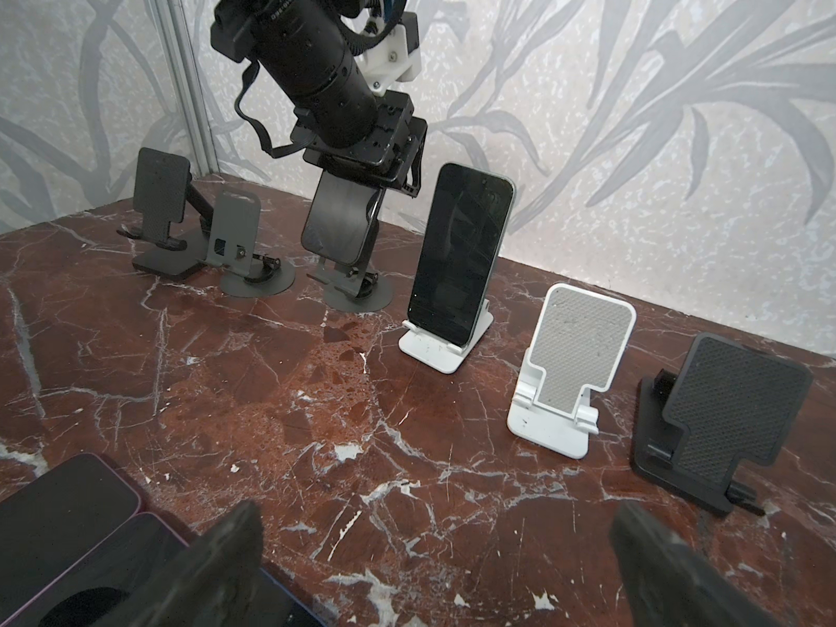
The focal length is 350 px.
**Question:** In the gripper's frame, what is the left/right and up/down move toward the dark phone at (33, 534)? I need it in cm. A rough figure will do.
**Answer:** left 24, down 11

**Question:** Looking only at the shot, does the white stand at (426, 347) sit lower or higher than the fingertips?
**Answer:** higher

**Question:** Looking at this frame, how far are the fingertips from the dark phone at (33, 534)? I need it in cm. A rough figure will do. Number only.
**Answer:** 27

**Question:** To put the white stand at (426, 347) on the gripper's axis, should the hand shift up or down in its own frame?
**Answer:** down

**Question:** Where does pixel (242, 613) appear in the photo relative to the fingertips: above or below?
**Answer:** below

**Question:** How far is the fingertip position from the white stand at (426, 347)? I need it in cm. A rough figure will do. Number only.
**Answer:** 26

